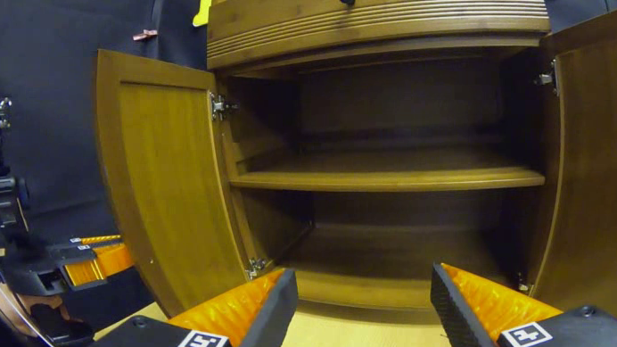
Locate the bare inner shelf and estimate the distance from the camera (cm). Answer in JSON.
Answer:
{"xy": [390, 179], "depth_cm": 43.1}

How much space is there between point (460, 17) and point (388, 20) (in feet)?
0.335

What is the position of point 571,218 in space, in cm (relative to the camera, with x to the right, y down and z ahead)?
(33.2, 8.1, 25.1)

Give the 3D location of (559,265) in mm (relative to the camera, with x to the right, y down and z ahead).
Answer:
(345, 168, 272)

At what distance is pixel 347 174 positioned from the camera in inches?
19.57

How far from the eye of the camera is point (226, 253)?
501 mm

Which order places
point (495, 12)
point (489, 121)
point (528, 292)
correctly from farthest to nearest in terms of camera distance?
1. point (489, 121)
2. point (528, 292)
3. point (495, 12)

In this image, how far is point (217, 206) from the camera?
0.483 m

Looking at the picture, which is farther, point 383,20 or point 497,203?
point 497,203

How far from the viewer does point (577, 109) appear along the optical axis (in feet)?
0.707

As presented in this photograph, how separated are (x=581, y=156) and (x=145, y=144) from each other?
552 millimetres

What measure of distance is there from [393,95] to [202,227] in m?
0.556

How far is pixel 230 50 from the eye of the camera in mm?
432

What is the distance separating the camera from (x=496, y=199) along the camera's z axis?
0.673 meters

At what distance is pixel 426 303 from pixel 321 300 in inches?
8.77

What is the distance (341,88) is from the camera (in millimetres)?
715

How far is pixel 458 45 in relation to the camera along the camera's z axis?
0.313 metres

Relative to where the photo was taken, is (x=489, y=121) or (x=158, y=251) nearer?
(x=158, y=251)

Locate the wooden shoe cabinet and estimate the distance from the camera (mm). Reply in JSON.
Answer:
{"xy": [371, 14], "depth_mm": 336}
